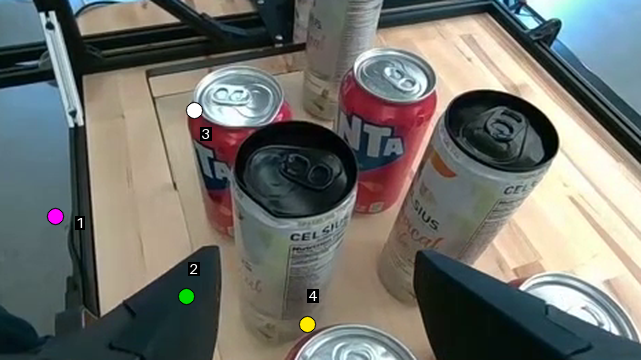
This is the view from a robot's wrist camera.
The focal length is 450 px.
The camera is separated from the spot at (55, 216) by 1462mm.
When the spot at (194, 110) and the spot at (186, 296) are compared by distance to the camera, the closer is the spot at (186, 296).
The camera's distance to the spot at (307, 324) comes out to 283mm.
